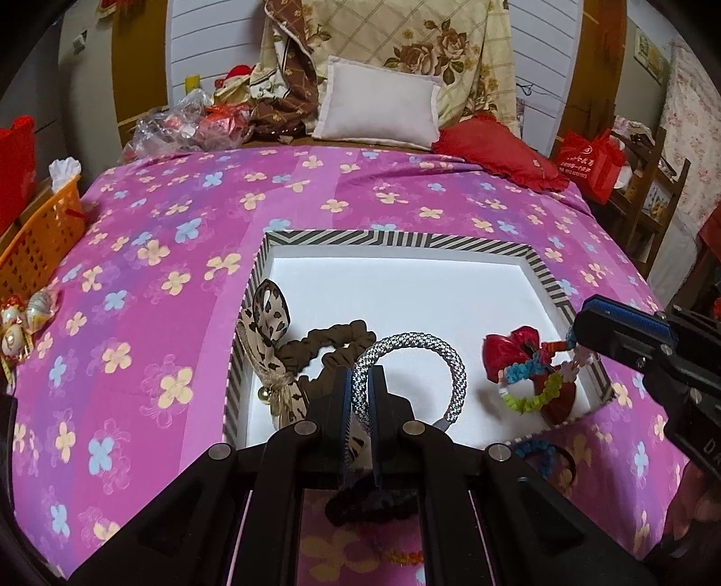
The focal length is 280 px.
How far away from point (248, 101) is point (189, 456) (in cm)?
98.1

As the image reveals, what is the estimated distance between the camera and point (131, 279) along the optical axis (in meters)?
0.258

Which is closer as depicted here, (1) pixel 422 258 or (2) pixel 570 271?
(1) pixel 422 258

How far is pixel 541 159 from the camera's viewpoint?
60.0 cm

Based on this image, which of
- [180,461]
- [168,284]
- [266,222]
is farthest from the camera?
[266,222]

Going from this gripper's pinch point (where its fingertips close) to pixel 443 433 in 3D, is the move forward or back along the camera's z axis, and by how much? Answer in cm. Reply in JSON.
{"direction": "back", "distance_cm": 5.6}

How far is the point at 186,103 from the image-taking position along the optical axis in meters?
0.612

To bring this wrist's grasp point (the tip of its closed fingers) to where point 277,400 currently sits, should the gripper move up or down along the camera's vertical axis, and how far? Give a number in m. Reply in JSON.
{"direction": "down", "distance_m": 0.031}

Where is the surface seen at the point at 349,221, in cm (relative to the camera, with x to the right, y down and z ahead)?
(-1.6, -11.1, 36.6)

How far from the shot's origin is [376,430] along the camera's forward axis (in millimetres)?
81

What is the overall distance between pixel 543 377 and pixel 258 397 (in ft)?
0.790

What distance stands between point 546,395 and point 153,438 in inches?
11.11

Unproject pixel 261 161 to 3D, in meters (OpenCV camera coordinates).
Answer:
(-0.212, -0.301, 0.510)

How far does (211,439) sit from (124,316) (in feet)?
0.603

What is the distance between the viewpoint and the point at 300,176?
0.454m

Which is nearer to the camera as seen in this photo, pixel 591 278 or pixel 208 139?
pixel 591 278

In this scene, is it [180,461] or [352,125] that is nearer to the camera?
[180,461]

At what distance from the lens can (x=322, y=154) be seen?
0.536m

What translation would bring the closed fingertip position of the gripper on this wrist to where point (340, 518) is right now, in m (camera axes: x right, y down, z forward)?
(-0.012, 0.097, 0.001)

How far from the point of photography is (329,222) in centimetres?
36.2

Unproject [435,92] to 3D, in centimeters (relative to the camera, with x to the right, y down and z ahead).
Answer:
(27.3, -77.7, 77.9)

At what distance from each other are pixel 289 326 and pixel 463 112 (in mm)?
1011

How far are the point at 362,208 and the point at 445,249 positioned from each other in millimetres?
150

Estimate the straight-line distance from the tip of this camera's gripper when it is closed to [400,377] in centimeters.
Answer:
9.4

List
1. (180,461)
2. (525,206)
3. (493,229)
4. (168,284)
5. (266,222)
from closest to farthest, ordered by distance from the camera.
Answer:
(180,461)
(168,284)
(266,222)
(493,229)
(525,206)

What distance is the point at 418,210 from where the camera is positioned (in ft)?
1.333

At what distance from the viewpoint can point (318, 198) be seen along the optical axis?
1.301 ft
